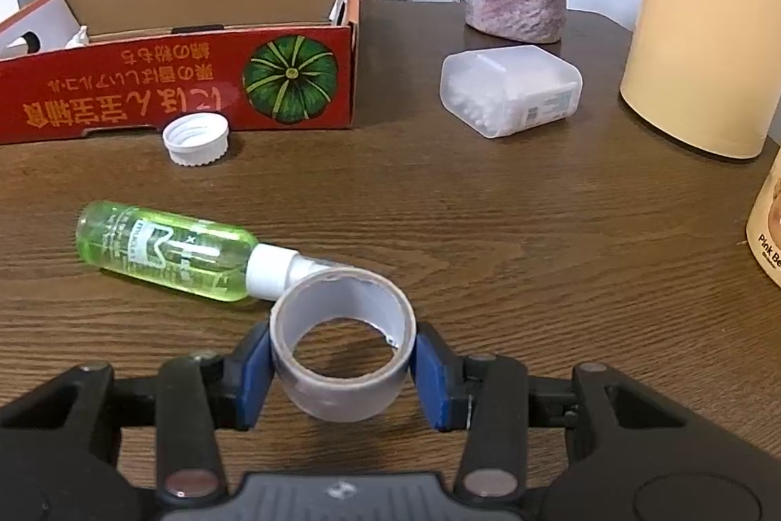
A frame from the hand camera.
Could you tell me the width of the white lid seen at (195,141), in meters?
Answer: 0.040 meters.
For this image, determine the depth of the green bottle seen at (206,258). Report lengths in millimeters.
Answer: 200 millimeters.
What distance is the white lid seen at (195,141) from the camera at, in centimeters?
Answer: 30.0 centimeters.
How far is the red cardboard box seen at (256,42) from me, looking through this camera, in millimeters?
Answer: 295 millimeters.
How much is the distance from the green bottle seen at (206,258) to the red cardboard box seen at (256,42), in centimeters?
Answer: 15.4 centimeters.
